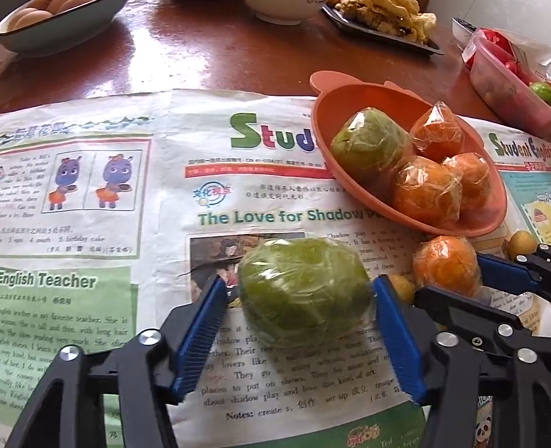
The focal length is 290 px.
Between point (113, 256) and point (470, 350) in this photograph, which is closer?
point (470, 350)

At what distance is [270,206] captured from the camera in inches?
6.15

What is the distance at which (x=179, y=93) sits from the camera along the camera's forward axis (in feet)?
0.604

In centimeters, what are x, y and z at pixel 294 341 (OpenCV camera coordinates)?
(0.6, 4.3, 10.0)

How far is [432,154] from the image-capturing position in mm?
188

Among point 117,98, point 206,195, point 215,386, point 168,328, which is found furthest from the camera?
point 117,98

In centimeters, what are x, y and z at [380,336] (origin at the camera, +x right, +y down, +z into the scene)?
(5.1, 5.6, 12.9)

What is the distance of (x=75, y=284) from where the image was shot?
115 mm

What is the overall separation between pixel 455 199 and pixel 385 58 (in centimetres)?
26.1

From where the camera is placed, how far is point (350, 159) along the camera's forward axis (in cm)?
14.9

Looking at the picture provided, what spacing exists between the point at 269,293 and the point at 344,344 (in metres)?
0.055

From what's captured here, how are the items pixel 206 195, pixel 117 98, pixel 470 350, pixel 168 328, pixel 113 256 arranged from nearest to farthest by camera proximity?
pixel 470 350 < pixel 168 328 < pixel 113 256 < pixel 206 195 < pixel 117 98

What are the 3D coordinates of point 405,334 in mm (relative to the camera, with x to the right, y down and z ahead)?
(40, 35, 80)

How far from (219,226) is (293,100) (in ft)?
0.388

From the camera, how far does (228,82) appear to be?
214 millimetres

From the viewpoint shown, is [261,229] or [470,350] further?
[261,229]

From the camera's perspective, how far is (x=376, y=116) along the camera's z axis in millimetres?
147

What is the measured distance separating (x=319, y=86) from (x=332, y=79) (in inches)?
0.72

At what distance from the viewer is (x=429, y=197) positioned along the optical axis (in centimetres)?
13.6

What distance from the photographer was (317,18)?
1.120ft

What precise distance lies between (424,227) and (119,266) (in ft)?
0.500

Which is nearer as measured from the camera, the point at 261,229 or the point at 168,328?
the point at 168,328

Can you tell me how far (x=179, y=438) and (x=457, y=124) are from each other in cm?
25.1
